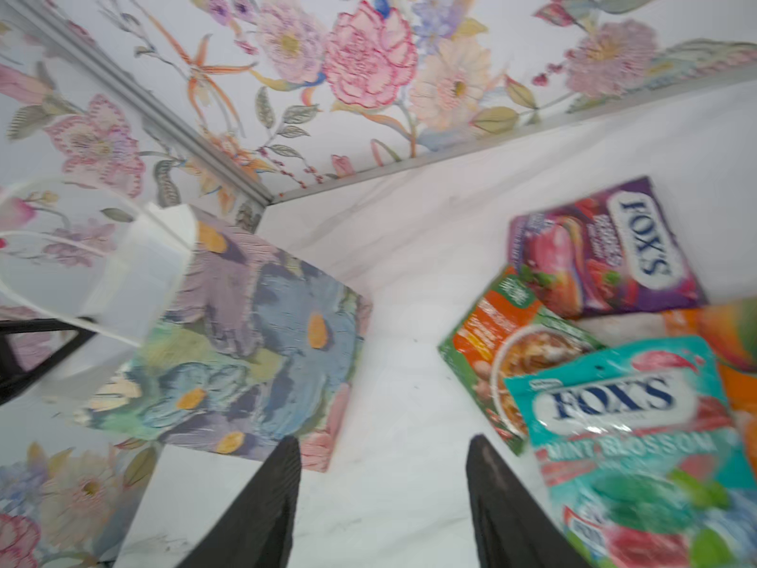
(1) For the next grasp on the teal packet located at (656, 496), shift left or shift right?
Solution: right
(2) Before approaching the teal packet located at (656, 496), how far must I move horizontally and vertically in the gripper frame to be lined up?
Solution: right 0.180 metres / down 0.127 metres
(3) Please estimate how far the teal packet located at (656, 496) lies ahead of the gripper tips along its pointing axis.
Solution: about 0.059 metres
